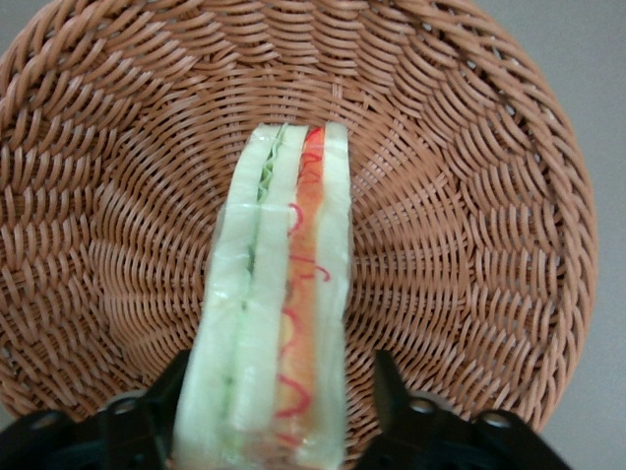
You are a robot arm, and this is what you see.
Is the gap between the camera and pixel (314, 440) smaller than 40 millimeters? Nope.
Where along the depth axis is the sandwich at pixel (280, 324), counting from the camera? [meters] Roughly 0.119 meters.
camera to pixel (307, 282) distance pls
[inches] It's about 5.1 inches away.
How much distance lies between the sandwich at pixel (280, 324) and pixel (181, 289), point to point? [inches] It's about 4.7 inches.
